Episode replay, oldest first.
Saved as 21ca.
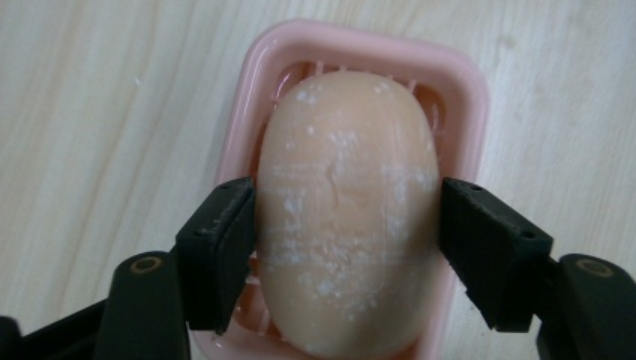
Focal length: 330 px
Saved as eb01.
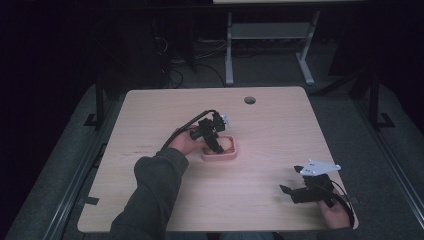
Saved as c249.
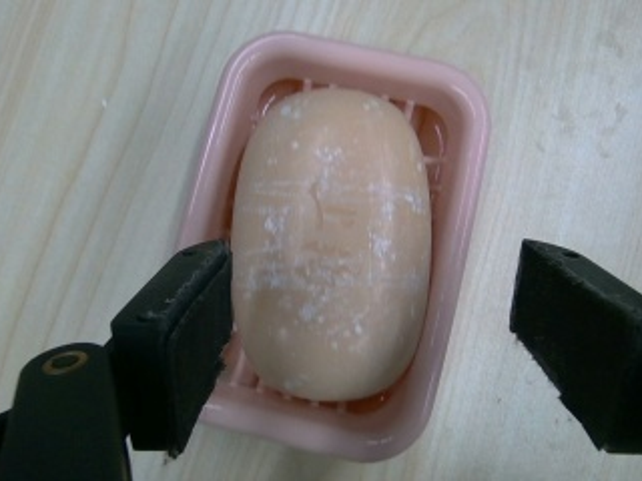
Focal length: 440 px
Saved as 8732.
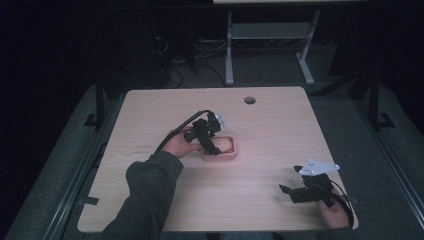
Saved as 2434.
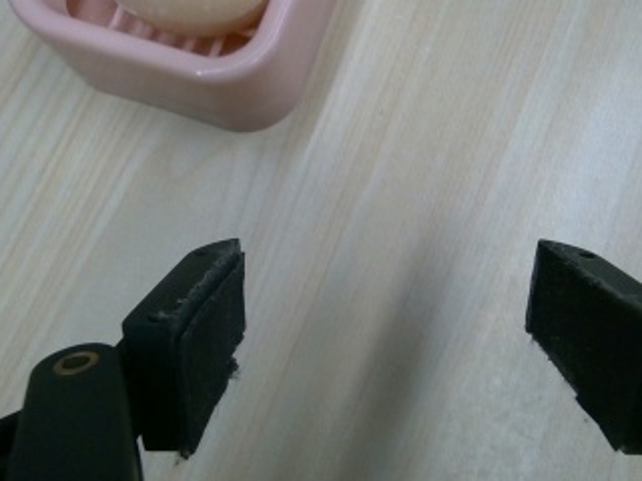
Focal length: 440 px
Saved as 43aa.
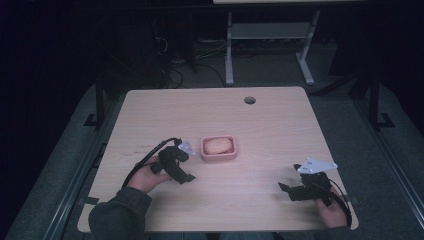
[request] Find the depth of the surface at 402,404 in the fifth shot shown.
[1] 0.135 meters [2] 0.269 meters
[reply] 1
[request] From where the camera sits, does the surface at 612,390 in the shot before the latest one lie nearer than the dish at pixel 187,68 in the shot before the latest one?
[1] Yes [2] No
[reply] 1
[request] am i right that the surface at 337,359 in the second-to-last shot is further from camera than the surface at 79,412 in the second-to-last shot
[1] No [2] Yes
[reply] 2
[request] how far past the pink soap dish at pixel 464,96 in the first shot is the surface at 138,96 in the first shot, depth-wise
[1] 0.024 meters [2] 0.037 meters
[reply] 2
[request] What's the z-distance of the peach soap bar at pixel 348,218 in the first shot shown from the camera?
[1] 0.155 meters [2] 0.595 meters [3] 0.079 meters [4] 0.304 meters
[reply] 3
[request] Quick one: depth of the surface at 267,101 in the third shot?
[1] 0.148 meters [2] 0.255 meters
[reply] 1
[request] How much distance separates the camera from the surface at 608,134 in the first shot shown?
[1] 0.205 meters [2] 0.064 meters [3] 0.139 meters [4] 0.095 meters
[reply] 3
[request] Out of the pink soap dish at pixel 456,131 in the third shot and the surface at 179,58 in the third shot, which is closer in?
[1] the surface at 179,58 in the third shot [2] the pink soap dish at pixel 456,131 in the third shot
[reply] 2
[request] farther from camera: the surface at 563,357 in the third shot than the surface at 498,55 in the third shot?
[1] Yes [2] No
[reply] 2
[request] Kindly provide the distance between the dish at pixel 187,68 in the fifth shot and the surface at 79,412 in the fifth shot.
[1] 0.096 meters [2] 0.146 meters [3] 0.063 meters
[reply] 1
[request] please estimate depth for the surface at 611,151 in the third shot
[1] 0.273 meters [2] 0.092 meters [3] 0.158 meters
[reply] 3
